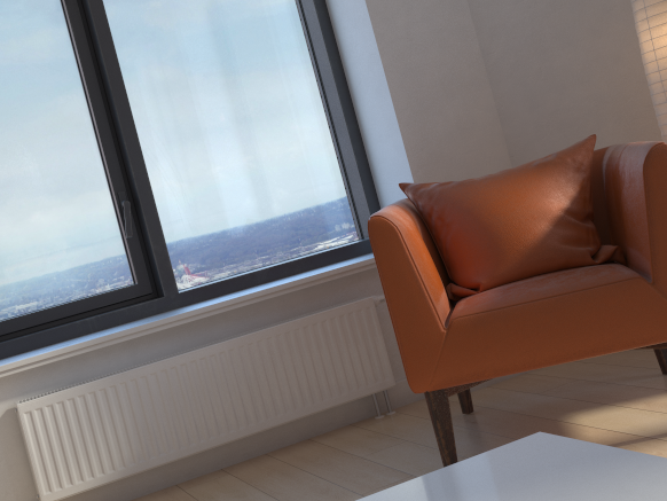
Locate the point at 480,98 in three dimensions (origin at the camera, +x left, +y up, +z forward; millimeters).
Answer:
(-594, 620, 4171)

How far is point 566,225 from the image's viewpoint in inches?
128

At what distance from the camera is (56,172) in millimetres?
3941

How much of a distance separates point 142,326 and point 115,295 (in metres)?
0.37

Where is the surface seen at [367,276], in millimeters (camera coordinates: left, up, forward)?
(-132, -103, 4099)

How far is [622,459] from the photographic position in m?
1.43

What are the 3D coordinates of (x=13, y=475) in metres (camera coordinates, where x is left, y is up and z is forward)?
(1.12, -0.79, 3.53)

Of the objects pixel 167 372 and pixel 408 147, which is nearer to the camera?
pixel 167 372

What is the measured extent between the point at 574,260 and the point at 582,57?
119 cm

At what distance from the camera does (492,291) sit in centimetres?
316

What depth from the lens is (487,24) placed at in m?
4.16

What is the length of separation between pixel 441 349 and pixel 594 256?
2.10 ft

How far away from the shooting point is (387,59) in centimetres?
402

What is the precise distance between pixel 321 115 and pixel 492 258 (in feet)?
4.67

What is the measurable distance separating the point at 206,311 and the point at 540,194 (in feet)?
4.17

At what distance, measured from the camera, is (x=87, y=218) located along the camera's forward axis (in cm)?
398

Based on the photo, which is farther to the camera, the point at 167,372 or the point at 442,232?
the point at 167,372

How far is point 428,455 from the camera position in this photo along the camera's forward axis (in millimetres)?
3332

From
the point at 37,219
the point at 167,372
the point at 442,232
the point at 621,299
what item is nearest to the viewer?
the point at 621,299

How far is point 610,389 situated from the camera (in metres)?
3.61

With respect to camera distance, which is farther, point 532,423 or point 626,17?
point 626,17

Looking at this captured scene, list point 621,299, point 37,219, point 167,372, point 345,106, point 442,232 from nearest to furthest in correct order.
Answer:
point 621,299, point 442,232, point 167,372, point 37,219, point 345,106

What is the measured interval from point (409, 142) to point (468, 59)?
45 cm
